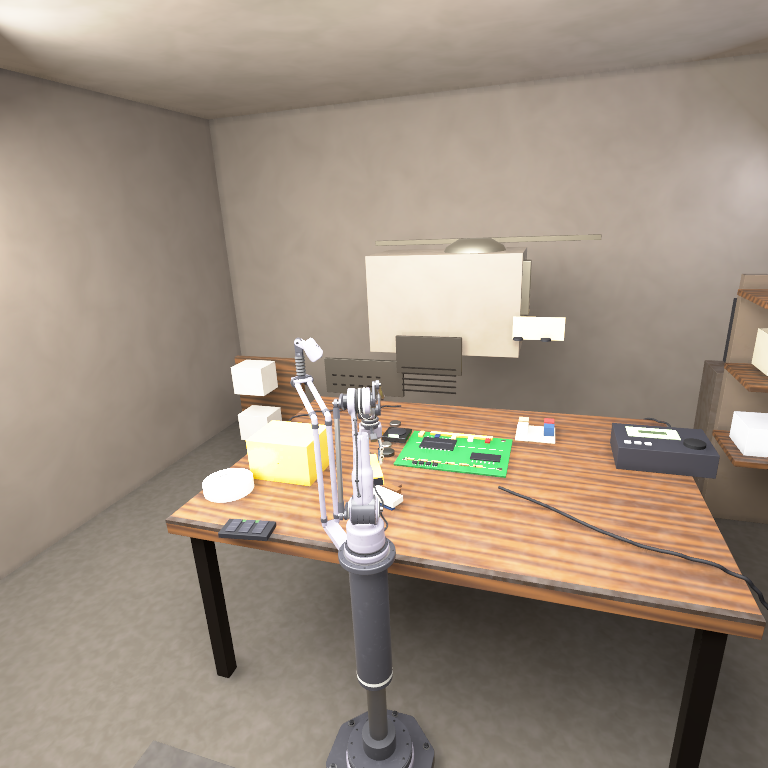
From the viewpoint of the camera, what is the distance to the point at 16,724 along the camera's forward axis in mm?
1979

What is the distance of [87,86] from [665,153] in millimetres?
3698

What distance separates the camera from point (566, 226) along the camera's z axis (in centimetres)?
366.3

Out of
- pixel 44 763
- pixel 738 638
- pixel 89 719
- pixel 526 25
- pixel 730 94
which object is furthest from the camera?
pixel 730 94

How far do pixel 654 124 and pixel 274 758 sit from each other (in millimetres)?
4034

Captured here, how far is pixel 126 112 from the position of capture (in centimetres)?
343.3

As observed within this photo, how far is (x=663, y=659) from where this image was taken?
6.983 ft

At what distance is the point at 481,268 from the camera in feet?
8.642

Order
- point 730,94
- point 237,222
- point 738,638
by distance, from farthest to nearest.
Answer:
point 237,222
point 730,94
point 738,638

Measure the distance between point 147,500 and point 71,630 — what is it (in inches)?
46.60

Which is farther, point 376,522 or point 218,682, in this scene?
point 218,682

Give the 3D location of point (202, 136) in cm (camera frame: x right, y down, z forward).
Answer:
(-150.5, -205.2, 417.7)

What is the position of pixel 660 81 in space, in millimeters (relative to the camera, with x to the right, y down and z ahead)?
(1773, -1939, 3230)

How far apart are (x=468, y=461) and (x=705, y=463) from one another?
918mm

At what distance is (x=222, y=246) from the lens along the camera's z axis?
451.5 centimetres

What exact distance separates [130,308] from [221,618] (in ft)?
7.887

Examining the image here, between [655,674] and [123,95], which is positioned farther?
[123,95]

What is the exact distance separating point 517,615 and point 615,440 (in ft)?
3.149

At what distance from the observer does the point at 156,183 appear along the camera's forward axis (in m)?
3.727

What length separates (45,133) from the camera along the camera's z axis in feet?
9.518

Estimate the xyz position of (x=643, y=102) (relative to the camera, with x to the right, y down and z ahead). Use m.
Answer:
(1.696, -1.839, 3.291)

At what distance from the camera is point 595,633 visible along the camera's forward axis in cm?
227.3

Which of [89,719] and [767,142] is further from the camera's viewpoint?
[767,142]
